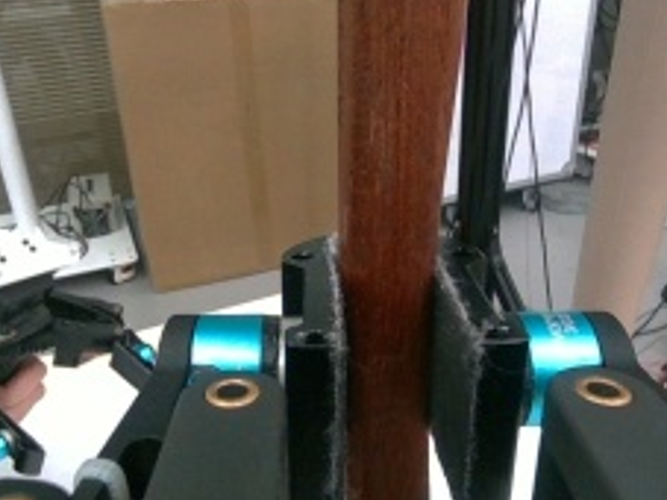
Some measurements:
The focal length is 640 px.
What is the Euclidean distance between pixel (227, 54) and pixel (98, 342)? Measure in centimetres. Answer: Roughly 157.0 centimetres.
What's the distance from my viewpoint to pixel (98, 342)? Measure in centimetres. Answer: Estimated at 43.6 centimetres.
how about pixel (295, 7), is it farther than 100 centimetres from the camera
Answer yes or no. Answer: yes
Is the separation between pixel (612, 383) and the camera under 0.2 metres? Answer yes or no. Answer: yes
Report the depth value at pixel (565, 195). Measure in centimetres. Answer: About 270.4 centimetres.
